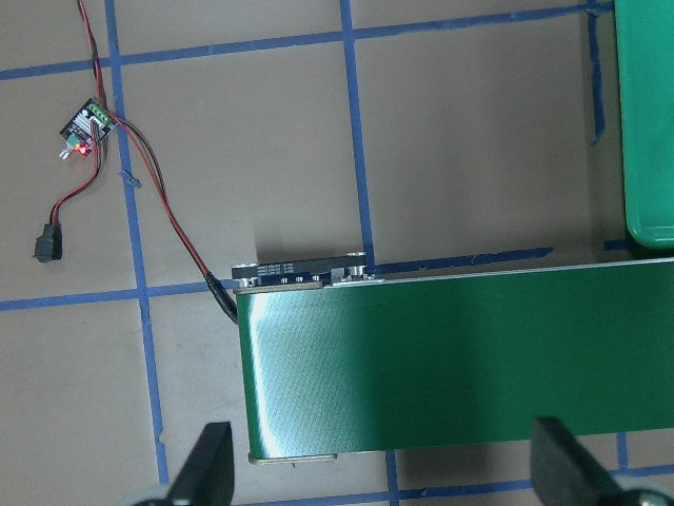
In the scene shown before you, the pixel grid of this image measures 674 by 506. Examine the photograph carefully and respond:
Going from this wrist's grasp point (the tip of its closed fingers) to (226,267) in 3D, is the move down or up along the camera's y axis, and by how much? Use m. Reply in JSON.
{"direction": "up", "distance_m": 0.045}

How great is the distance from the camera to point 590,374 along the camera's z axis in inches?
16.86

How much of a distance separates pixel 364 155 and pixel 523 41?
195mm

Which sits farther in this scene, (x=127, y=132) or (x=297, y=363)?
(x=127, y=132)

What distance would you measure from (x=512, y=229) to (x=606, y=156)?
0.390ft

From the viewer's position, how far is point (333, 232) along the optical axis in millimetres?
503

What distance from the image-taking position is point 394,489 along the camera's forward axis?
51.3 centimetres

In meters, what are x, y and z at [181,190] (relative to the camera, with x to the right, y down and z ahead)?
(-0.163, -0.067, 0.504)

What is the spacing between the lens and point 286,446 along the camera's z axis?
0.436 meters

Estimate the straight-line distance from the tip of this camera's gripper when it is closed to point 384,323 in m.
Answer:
0.271

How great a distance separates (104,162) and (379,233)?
0.961 feet

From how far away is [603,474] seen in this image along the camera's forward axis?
111mm

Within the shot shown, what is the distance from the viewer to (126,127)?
1.645 feet

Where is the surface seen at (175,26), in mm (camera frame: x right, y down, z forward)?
(-167, -232, 496)

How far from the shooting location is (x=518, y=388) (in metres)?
0.430

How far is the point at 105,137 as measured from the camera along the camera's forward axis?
502 millimetres

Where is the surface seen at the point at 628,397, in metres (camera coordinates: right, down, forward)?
(0.254, 0.126, 0.429)

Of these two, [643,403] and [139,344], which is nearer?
[643,403]

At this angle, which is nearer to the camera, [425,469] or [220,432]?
[220,432]

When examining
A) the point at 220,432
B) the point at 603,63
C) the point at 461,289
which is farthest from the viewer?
the point at 603,63

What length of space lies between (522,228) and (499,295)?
107 mm

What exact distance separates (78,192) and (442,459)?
0.469m

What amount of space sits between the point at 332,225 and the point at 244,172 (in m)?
0.105

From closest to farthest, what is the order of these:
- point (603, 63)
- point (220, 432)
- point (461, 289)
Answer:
point (220, 432) → point (461, 289) → point (603, 63)

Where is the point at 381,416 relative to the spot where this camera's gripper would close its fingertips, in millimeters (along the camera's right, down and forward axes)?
(25, 86, 273)

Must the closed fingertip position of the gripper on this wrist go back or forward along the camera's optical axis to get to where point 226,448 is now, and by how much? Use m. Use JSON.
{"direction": "back", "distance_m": 0.021}

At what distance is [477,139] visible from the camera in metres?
0.496
